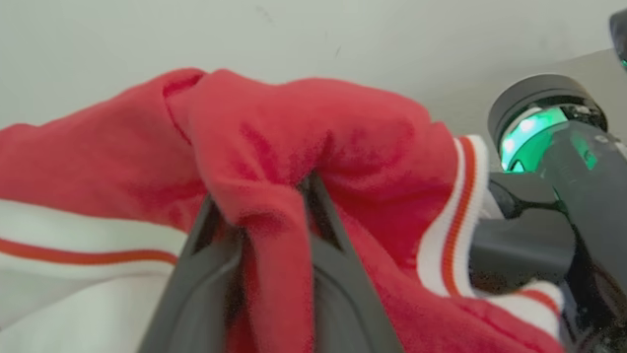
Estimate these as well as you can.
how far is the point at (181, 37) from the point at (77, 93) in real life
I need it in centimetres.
16.6 cm

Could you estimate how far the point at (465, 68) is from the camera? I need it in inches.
44.5 in

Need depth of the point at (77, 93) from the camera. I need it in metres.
0.603 m

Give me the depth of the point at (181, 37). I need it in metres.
0.665 m

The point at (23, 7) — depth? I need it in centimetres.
51.8 cm

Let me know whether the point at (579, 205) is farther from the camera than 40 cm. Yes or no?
No

